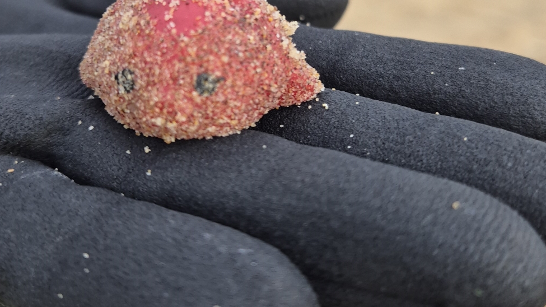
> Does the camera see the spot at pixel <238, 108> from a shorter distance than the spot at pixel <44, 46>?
yes
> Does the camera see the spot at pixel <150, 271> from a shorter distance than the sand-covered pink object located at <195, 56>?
yes
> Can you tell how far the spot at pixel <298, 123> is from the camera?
153 millimetres
